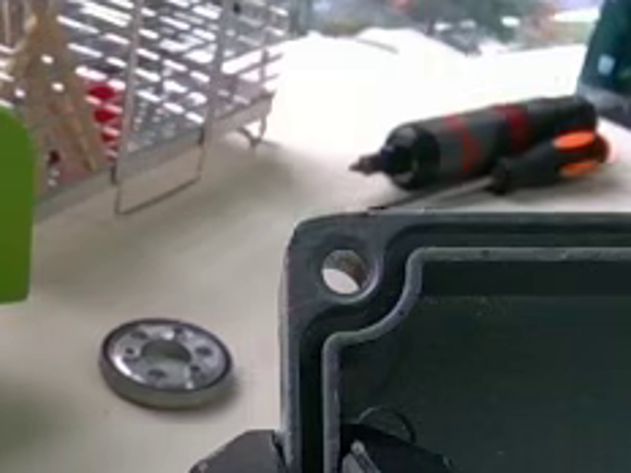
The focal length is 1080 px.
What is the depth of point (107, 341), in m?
0.401
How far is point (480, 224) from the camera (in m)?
0.096
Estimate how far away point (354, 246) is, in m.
0.096
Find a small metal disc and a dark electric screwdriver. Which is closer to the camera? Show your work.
Small metal disc: pixel (161, 365), depth ~ 39.3 cm
Dark electric screwdriver: pixel (439, 150), depth ~ 53.8 cm
Depths: 39.3 < 53.8
Answer: small metal disc
